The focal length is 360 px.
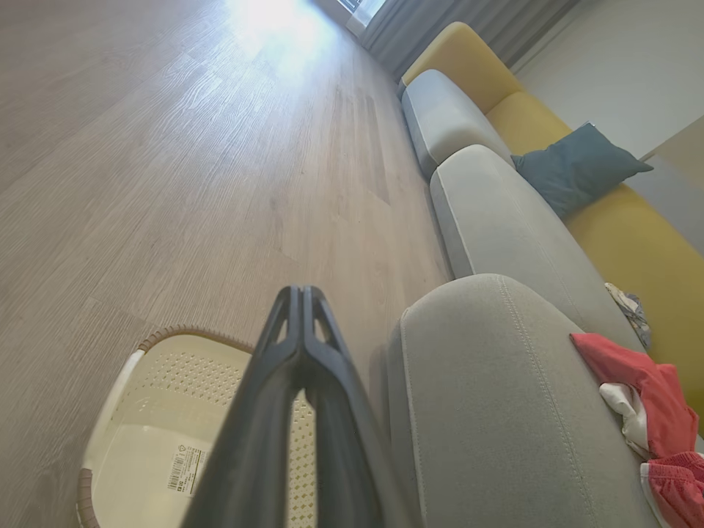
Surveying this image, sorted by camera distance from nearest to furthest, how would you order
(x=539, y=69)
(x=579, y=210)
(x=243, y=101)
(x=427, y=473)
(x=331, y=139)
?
(x=427, y=473) < (x=243, y=101) < (x=331, y=139) < (x=579, y=210) < (x=539, y=69)

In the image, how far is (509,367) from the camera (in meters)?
0.57

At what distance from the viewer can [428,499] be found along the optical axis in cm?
54.0

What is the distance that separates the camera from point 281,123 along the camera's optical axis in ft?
4.00

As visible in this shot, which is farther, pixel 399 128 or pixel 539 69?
pixel 539 69

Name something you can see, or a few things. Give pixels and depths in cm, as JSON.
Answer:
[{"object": "basket", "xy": [189, 370], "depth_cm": 43.8}, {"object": "label", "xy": [185, 466], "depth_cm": 44.8}]

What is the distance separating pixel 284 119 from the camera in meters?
1.24

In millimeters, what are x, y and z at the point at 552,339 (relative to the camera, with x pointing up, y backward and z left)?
(-120, -609, -316)

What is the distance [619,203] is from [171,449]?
193.5 cm

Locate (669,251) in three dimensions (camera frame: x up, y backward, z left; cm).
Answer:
(4.9, -145.6, -120.0)

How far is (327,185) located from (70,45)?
0.77m

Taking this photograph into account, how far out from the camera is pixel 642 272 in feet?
4.81

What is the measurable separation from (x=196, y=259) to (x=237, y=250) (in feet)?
0.34

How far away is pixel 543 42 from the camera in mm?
3200

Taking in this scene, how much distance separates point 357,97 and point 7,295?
6.460 ft

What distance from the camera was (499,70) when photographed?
101.65 inches

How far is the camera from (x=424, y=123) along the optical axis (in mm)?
2106

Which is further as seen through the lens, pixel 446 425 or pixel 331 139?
pixel 331 139
